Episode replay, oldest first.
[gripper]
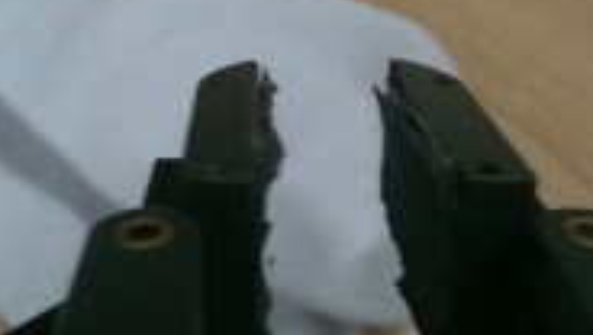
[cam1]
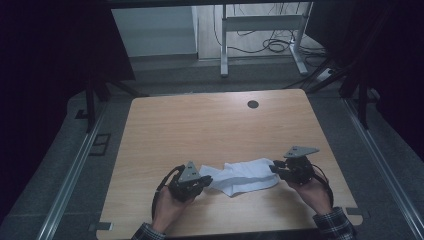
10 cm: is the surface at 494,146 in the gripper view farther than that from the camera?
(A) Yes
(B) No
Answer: B
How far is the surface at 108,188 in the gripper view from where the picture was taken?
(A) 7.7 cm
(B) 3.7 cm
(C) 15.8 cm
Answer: C
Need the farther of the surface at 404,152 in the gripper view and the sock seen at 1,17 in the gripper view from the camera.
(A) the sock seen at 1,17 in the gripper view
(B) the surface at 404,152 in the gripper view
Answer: A
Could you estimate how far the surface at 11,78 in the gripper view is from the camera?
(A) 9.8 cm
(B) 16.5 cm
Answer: B
